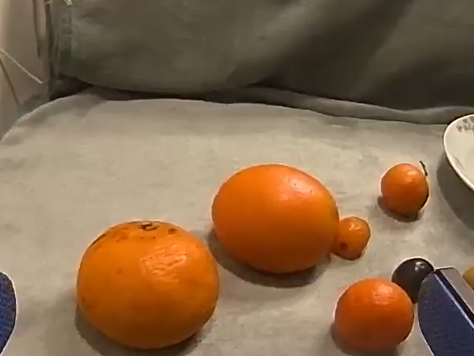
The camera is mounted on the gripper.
Along the camera's left-right direction, which way would the large orange @ [277, 218] have to move to get farther from the big mandarin @ [148, 284]: left or right?
=> right
If the big mandarin @ [148, 284] were mistakenly moved to exactly where the large orange @ [277, 218] is, would it shift to the right or left?
=> right
Suppose the image is rotated 180 degrees. Which of the large orange @ [277, 218] or the big mandarin @ [148, 284] would end up nearer the bottom edge?
=> the large orange
